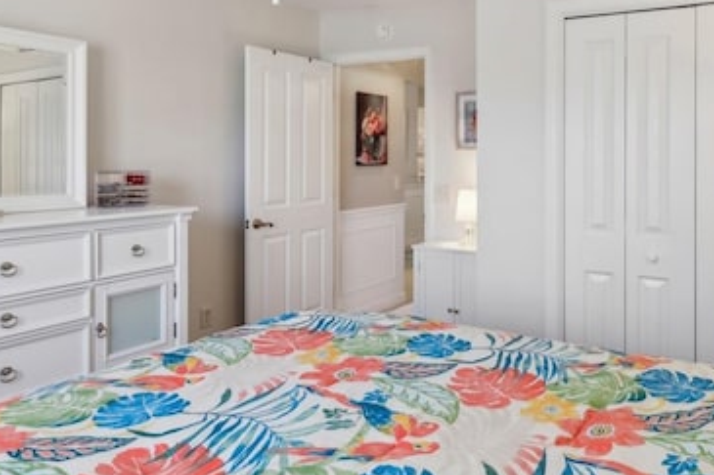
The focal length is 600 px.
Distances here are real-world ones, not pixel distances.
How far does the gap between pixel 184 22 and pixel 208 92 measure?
45 centimetres

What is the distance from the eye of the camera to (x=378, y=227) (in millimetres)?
5447

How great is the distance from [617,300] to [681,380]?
4.92ft

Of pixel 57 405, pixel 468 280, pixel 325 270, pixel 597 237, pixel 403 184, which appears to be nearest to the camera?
pixel 57 405

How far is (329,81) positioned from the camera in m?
4.59

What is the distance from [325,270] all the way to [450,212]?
3.47 feet

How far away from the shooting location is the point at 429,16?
4246 millimetres

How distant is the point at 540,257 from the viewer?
3.10 meters

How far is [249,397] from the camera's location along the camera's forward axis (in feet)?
5.02

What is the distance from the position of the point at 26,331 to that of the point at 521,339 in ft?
6.68

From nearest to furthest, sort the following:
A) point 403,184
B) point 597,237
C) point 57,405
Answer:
point 57,405 < point 597,237 < point 403,184

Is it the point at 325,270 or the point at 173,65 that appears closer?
the point at 173,65

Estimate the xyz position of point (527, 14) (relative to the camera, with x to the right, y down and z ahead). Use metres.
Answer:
(0.89, -1.17, 2.98)

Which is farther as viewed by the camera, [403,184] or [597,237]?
[403,184]

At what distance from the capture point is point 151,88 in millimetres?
3695

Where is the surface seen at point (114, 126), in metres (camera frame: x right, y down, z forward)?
(-1.30, -0.63, 3.55)

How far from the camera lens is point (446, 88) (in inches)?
167

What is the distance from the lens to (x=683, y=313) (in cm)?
271

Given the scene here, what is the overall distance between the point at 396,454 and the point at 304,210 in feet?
11.0

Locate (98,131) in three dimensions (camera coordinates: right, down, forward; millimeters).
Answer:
(-1357, -586, 3485)

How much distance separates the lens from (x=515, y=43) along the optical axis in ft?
9.98

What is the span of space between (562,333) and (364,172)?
274 cm

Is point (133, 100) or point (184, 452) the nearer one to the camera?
point (184, 452)
